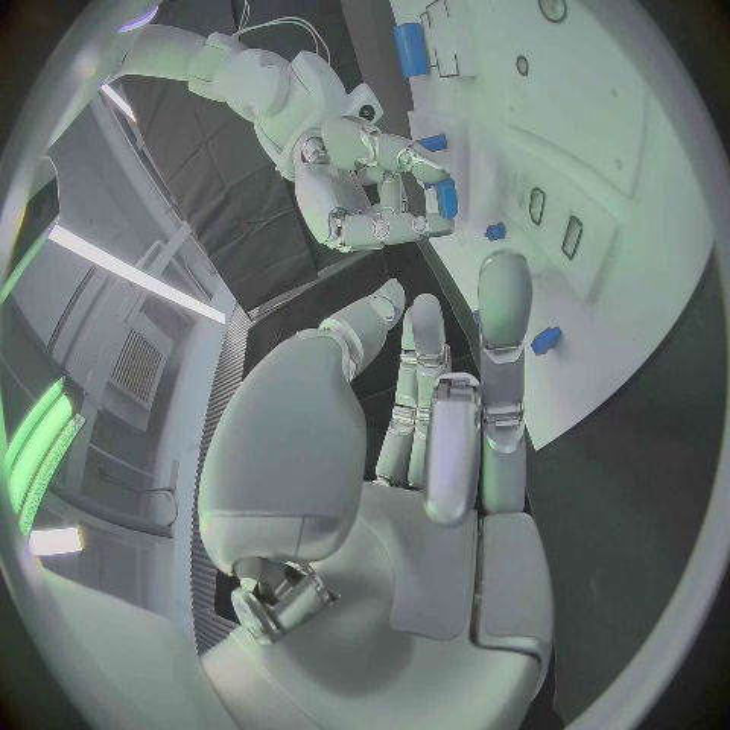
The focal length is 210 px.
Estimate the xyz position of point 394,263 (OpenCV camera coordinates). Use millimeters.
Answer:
(153, -455, 1093)

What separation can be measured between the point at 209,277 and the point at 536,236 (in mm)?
3074

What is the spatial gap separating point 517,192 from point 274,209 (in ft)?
3.92

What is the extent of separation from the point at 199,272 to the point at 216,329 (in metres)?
0.87

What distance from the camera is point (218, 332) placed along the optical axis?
1789 mm

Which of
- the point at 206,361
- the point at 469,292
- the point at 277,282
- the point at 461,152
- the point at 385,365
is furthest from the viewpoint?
the point at 206,361

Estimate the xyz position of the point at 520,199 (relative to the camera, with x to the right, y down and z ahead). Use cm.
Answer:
(12.6, -10.9, 12.1)

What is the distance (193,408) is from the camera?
1.56 metres

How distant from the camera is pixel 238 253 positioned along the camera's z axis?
105.4 centimetres

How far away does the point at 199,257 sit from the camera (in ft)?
6.63

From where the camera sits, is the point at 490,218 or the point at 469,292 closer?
the point at 490,218

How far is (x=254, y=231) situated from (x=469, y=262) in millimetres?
1200

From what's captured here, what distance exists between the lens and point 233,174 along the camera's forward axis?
2.536ft

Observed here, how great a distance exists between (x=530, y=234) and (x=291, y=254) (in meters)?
1.26

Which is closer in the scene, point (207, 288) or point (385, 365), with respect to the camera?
point (385, 365)

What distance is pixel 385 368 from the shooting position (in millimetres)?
875

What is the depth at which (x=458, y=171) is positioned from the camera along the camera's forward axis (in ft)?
0.61

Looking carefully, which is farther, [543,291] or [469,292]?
[469,292]

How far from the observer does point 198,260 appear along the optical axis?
2.01 meters

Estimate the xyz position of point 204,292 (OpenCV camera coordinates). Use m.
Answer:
(-2.039, -0.731, 2.062)

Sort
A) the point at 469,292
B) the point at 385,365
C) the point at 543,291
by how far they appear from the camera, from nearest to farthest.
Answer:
1. the point at 543,291
2. the point at 469,292
3. the point at 385,365

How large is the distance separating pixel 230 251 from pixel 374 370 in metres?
1.06

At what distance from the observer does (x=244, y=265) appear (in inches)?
43.77
